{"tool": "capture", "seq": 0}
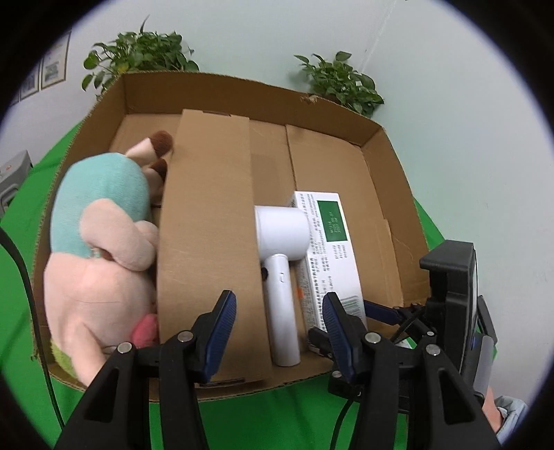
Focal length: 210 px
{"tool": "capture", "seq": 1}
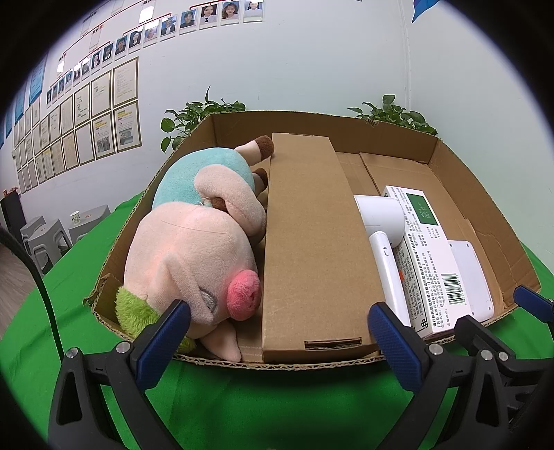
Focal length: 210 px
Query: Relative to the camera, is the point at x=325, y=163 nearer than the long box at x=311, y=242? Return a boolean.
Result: False
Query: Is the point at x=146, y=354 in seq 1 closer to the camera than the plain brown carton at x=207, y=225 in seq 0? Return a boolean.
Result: True
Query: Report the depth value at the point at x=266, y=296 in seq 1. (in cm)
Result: 11.4 centimetres
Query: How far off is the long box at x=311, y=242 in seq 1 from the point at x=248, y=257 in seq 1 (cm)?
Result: 4.3 centimetres
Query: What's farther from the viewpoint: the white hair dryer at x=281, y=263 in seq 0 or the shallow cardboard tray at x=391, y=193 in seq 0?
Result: The shallow cardboard tray
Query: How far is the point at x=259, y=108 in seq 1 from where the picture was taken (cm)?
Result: 95.8 centimetres
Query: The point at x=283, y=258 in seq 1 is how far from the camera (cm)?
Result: 13.1 centimetres
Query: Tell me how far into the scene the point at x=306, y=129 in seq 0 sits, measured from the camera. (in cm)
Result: 32.6 centimetres
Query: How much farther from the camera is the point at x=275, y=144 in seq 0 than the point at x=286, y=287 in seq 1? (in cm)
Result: 17.4 centimetres
